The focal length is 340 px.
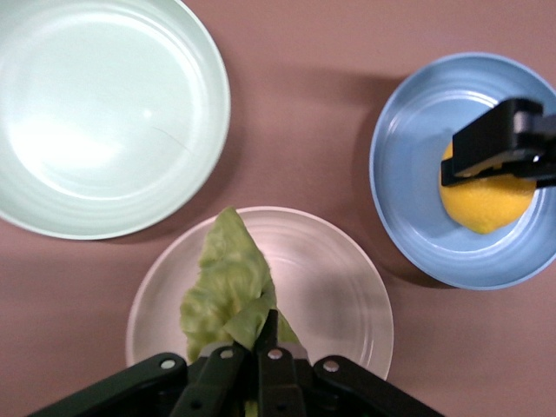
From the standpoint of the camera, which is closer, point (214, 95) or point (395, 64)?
point (214, 95)

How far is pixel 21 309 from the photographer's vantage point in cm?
24.9

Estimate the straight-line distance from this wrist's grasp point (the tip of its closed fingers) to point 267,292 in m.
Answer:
0.023

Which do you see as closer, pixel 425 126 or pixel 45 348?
pixel 45 348

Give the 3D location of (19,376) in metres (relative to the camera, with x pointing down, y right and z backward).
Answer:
(0.122, -0.193, -0.248)

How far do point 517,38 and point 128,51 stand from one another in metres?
0.345

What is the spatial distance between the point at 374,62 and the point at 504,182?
0.477 ft

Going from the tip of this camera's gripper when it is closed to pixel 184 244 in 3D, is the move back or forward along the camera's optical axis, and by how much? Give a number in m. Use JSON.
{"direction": "forward", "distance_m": 0.078}

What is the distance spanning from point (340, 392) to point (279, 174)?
19.8cm

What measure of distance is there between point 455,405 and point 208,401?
294mm

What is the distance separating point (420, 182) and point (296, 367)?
0.730 ft

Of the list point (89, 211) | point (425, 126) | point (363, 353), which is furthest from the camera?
point (425, 126)

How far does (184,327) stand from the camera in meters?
0.156

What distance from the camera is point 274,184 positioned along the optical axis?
0.277 metres

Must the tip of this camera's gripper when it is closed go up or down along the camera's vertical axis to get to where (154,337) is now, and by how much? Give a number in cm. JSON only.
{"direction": "down", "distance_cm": 3.0}

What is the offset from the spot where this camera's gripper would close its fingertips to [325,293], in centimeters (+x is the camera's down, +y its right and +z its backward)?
(0.4, 4.7, -11.1)

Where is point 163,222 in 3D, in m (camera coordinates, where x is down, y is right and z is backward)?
(0.008, -0.092, -0.264)

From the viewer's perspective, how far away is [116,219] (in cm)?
24.3

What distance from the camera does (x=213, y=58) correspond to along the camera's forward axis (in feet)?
0.818

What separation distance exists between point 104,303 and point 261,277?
0.158 meters

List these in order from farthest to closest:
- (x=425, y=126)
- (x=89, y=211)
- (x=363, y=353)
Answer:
1. (x=425, y=126)
2. (x=363, y=353)
3. (x=89, y=211)

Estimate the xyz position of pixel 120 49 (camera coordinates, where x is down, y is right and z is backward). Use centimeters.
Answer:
(-12.5, -12.4, -25.8)

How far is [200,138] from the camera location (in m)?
0.259

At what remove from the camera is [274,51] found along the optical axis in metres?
0.280

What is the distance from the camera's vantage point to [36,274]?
251mm

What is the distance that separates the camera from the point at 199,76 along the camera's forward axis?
260mm
